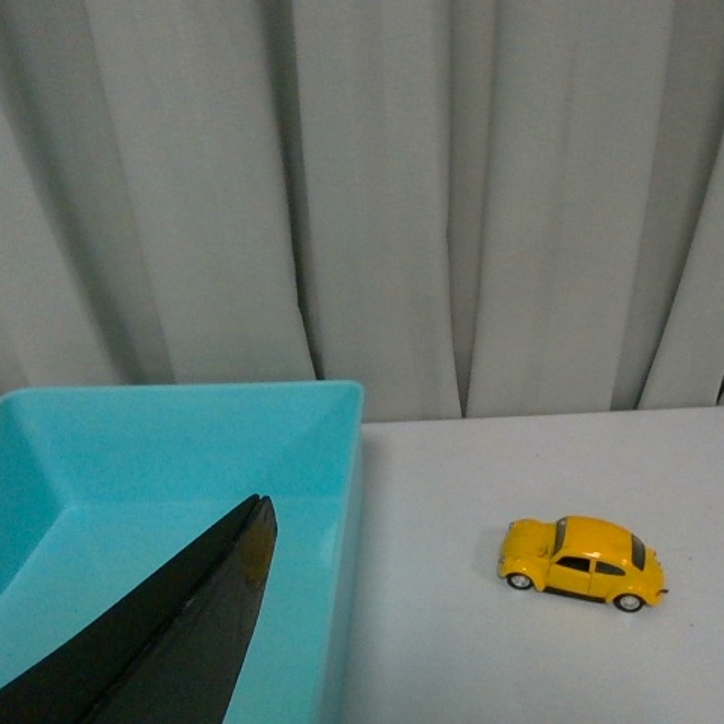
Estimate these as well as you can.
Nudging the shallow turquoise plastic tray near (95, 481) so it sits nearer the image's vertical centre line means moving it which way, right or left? right
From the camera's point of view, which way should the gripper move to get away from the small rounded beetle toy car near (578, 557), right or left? left
